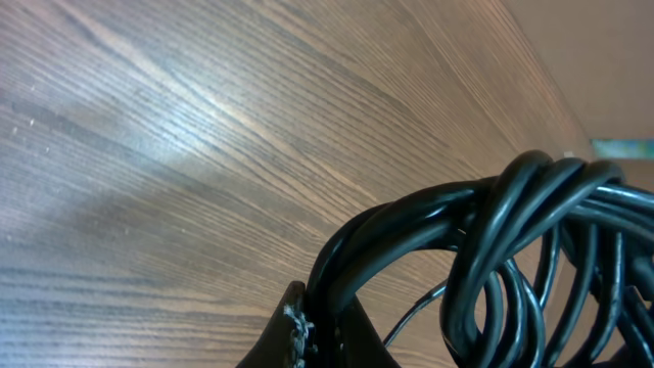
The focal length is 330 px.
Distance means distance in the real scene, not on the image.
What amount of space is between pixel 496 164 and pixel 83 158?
1.800ft

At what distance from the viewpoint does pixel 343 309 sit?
0.260 feet

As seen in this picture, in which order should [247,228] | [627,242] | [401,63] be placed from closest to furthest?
[627,242]
[247,228]
[401,63]

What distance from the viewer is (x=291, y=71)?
328 mm

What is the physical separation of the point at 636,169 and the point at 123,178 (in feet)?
3.15

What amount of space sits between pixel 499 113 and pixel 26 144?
581 millimetres

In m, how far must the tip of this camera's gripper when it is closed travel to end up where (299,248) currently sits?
0.26

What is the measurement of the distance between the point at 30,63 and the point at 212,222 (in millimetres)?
169

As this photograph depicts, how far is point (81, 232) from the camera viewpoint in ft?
0.81

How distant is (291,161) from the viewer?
338 mm

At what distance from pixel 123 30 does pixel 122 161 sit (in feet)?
0.32

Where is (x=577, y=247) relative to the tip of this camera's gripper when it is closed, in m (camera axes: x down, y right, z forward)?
(-0.013, 0.082, 0.011)

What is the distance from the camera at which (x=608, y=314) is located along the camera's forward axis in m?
0.10

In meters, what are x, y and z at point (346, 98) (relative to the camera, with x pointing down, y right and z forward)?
(-0.095, 0.021, 0.367)

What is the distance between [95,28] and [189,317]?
0.24 metres

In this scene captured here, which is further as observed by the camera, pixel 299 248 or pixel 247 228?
pixel 299 248

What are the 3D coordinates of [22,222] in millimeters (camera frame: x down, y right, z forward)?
(26, -212, 228)

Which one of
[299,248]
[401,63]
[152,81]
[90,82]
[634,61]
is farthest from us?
[634,61]

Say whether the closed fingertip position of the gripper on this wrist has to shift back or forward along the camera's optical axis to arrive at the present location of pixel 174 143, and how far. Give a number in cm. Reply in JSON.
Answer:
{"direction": "forward", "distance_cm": 18.1}

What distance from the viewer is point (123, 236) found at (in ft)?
0.86

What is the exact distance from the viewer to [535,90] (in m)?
0.59

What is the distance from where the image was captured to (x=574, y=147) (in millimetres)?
710

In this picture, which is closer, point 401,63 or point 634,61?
point 401,63

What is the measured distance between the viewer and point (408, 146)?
428mm

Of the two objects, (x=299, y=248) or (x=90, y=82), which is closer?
(x=90, y=82)

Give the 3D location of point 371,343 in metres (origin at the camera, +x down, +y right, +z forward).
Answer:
(0.030, 0.008, 0.062)

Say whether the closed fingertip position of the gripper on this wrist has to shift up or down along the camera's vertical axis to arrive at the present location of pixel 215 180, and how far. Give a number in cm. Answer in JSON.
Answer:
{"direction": "up", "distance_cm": 3.7}
